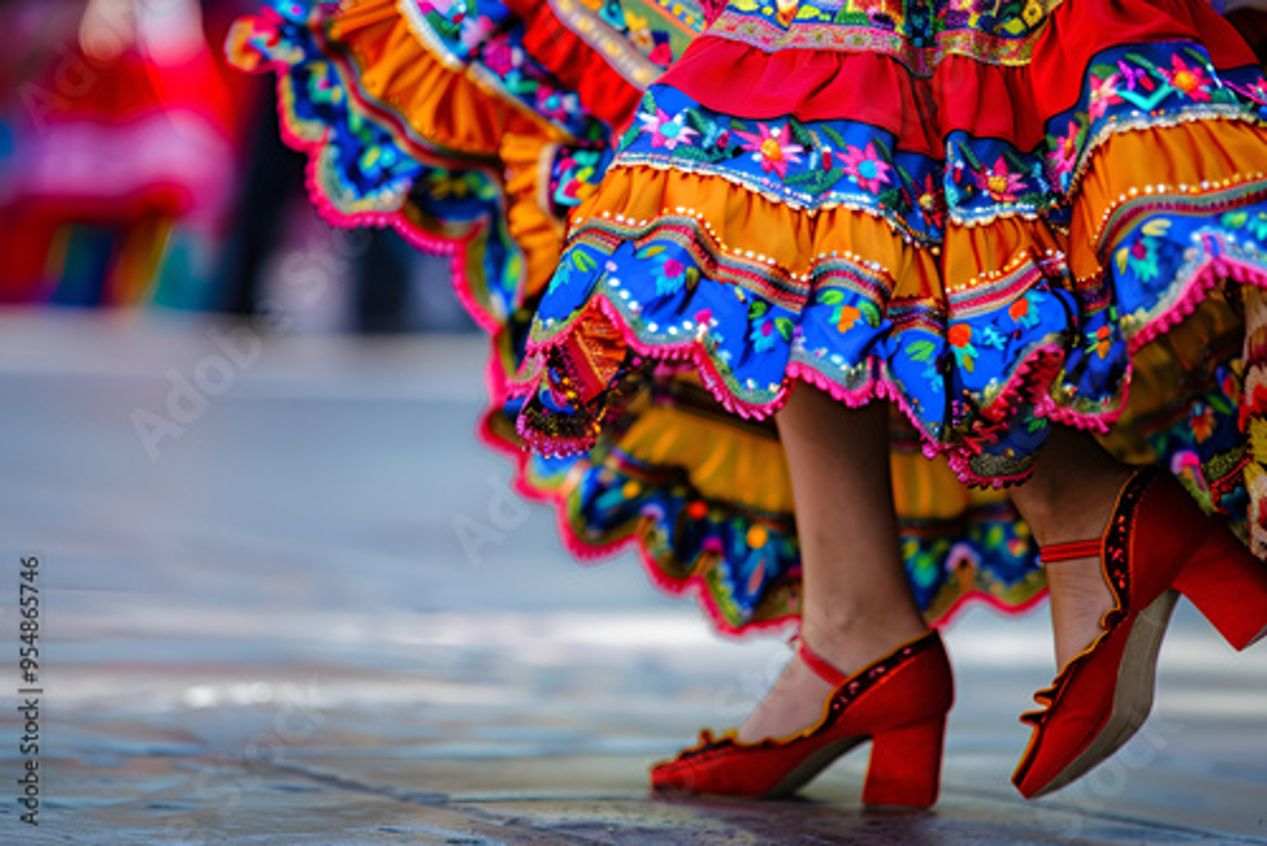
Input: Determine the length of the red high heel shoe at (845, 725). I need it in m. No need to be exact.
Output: In the real world, the longest dimension of the red high heel shoe at (845, 725) is about 0.23 m.
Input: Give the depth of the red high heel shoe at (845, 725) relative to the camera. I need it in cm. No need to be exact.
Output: The red high heel shoe at (845, 725) sits 205 cm from the camera.
